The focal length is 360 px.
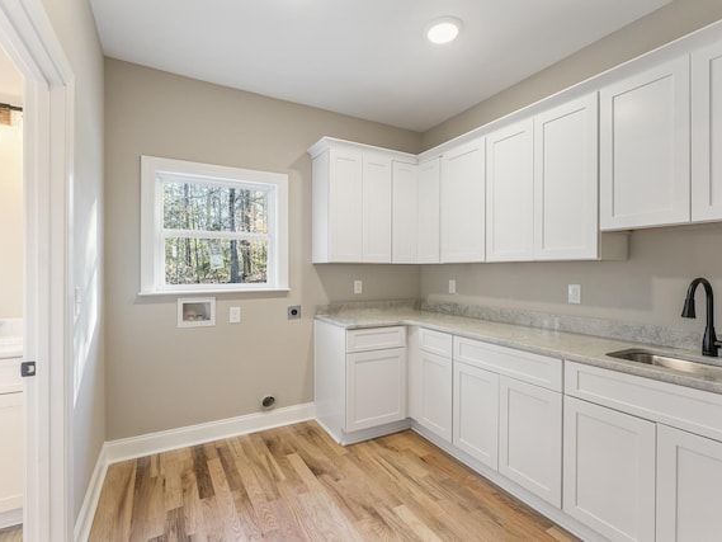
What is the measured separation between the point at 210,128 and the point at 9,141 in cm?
119

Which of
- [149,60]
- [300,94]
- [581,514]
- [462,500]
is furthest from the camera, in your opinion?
[300,94]

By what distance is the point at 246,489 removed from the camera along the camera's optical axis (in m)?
2.16

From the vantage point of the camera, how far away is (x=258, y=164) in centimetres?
299

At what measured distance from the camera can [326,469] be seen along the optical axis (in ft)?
7.85

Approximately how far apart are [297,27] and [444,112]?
165cm

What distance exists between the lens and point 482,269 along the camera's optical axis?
311 cm

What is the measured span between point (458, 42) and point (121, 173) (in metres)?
2.46

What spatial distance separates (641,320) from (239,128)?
3.09 meters

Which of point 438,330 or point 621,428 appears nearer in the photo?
point 621,428

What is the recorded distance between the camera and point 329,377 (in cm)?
293

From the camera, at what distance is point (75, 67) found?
1.64 meters

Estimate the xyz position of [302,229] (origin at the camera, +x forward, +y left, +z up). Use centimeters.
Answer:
(318, 52, 37)

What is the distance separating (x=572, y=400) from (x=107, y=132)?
10.8 feet

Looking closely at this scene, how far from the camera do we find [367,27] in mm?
2183

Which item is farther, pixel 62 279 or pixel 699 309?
pixel 699 309

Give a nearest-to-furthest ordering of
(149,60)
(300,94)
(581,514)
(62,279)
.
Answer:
1. (62,279)
2. (581,514)
3. (149,60)
4. (300,94)

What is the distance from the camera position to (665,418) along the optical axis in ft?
4.82

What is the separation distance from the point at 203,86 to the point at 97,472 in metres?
2.74

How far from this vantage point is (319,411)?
3106 mm

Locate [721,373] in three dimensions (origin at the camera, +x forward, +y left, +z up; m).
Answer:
(1.63, -1.62, -0.46)

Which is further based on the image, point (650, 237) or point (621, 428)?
point (650, 237)

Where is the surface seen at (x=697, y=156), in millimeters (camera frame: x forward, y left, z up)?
(1638, -1521, 517)
